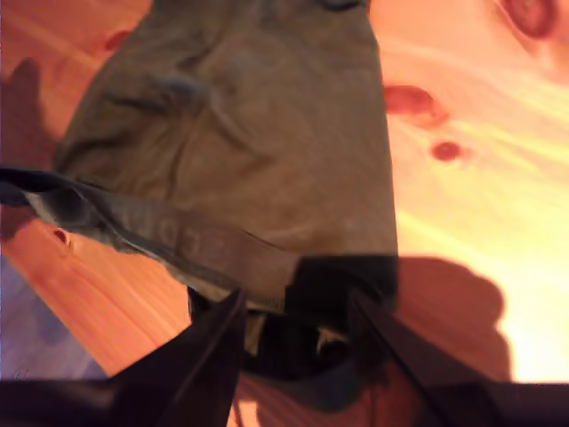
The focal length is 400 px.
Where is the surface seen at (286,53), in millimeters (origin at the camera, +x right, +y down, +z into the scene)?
(-2, -107, 271)

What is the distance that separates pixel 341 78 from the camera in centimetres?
25.2

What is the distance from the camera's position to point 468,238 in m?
0.20

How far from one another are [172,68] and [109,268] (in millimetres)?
155

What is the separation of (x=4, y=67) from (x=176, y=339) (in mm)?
452

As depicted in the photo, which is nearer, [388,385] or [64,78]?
[388,385]

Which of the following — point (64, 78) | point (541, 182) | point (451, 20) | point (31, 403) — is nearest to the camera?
point (31, 403)

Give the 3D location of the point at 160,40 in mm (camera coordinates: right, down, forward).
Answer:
(-103, -138, 325)

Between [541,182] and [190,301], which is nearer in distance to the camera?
[541,182]

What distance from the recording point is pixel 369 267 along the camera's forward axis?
21.5cm

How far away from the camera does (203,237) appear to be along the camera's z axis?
0.25 meters

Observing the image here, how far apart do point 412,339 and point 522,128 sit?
0.16 metres

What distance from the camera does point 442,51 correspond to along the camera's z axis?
23.4 cm

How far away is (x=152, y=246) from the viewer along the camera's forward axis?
26.0 centimetres

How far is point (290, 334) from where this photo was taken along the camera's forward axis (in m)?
0.21

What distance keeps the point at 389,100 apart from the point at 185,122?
0.14m

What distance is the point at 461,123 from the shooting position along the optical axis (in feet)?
0.72

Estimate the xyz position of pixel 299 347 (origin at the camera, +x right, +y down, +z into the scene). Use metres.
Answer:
(0.005, 0.070, 0.211)

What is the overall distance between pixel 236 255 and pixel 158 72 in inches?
6.49

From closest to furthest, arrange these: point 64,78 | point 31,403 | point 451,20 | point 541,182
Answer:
1. point 31,403
2. point 541,182
3. point 451,20
4. point 64,78

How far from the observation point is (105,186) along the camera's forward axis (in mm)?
300

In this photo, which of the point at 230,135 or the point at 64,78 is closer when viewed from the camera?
the point at 230,135

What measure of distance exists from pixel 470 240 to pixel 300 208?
0.09m
